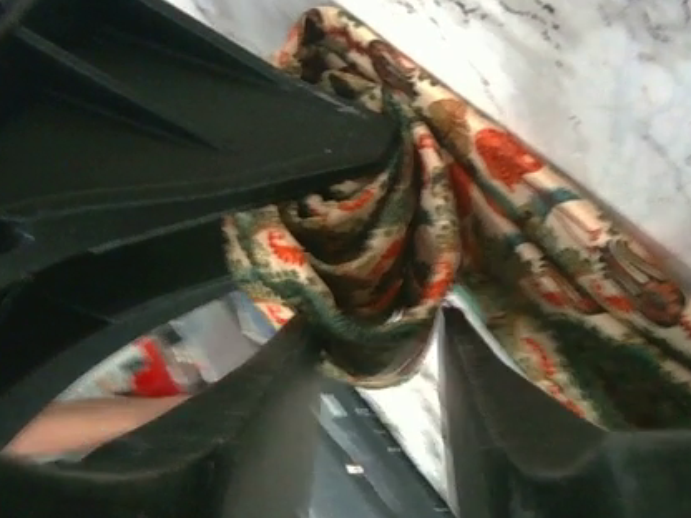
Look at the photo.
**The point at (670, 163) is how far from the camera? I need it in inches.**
3.9in

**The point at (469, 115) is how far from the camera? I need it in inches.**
5.2in

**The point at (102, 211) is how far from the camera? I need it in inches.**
4.9in

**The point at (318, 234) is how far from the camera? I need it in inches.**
5.5in

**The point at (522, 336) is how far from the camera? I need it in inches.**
6.1in

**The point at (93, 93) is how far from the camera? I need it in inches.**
5.5in

